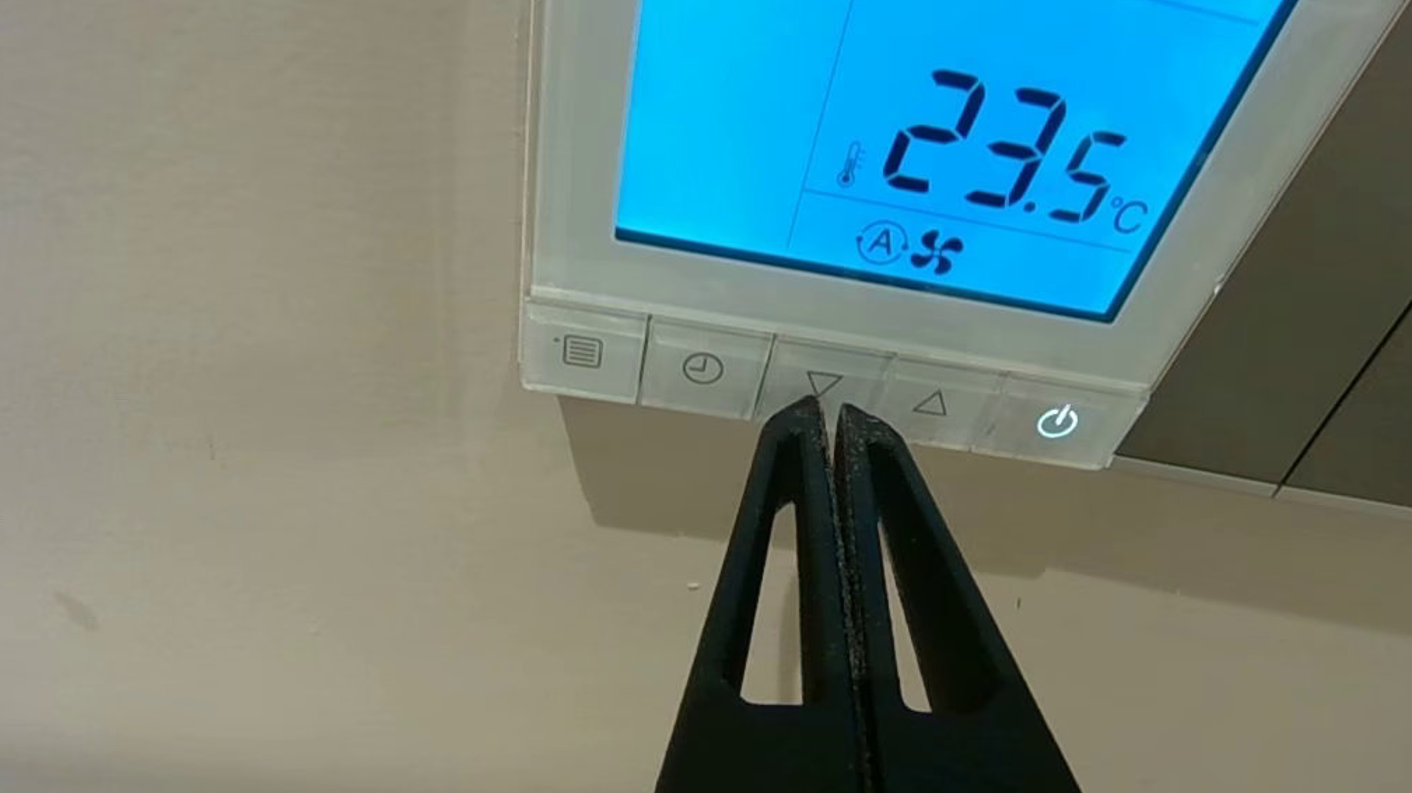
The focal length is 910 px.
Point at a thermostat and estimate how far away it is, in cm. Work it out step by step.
Location: (913, 160)
Edge pixels: (528, 206), (1269, 206)
Apparent size = 1269 - 528 = 741 px
Real size ~ 8.7 cm
Depth = focal length * real size / apparent size = 910 * 8.7 / 741 = 10.7 cm
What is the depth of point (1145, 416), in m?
0.131
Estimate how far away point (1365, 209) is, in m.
0.111
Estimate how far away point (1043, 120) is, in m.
0.100
